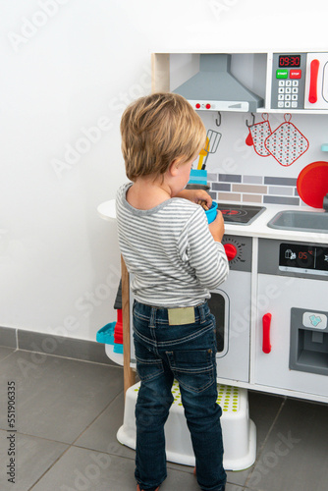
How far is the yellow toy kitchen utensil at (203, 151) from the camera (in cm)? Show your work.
Edge pixels: (208, 138), (197, 169)
Real size ≈ 12.7 cm
Size in pixels = √((208 − 197)² + (169 − 138)²) = 33 px
Focal length ≈ 610 px
Depth = focal length × real size / size in pixels = 610 × 12.7 / 33 = 234.8 cm
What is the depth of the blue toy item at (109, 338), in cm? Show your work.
Edge pixels: (114, 321), (114, 352)
Real size ≈ 12.4 cm
Size in pixels = 352 − 321 = 31 px
Depth = focal length × real size / size in pixels = 610 × 12.4 / 31 = 244.0 cm
